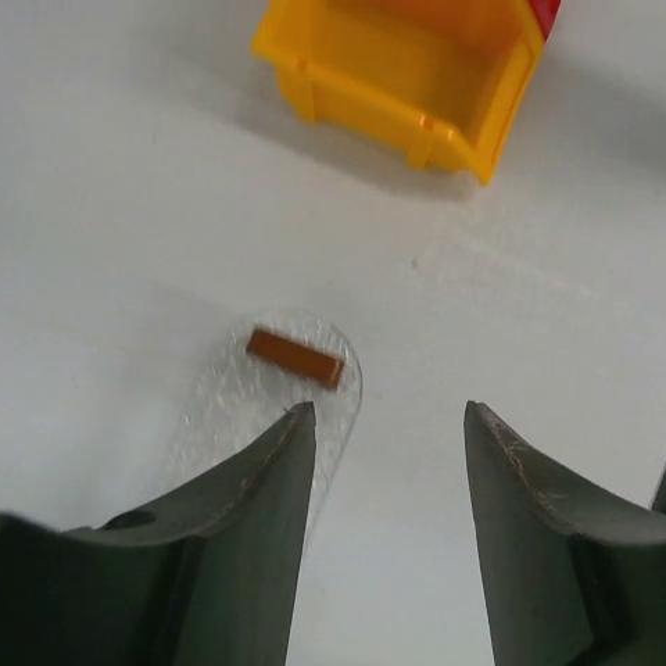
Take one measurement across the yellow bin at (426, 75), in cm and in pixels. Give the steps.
Real size ~ 17.5 cm
Opposite edges: (282, 91), (523, 91)
Apparent size = 523 - 282 = 241 px
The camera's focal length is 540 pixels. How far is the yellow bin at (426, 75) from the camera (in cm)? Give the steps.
Distance = focal length * real size / apparent size = 540 * 17.5 / 241 = 39.2 cm
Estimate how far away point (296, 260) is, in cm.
40.9
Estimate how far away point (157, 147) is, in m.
0.403
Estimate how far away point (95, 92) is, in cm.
40.1
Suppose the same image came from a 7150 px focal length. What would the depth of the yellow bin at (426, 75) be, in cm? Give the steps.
Distance = focal length * real size / apparent size = 7150 * 17.5 / 241 = 519.2 cm
